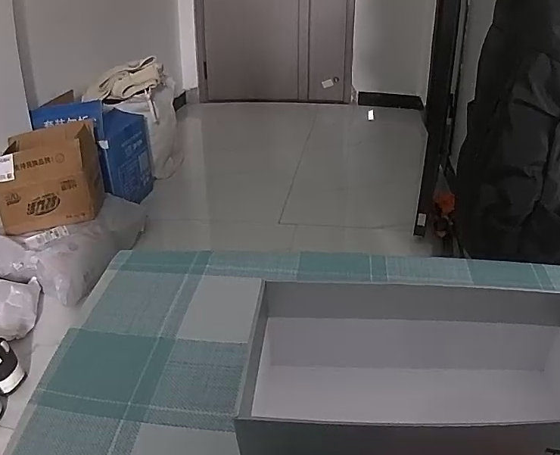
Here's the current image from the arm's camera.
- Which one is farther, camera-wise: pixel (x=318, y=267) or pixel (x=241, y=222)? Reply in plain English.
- It's pixel (x=241, y=222).
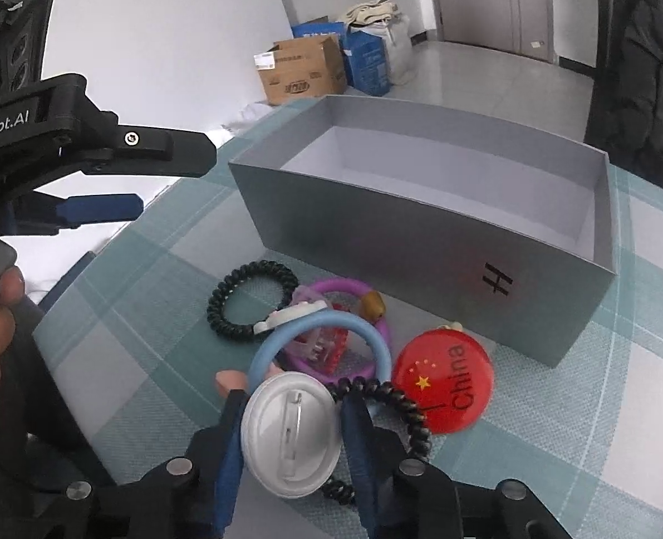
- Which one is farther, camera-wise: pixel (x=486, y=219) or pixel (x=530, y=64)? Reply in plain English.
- It's pixel (x=530, y=64).
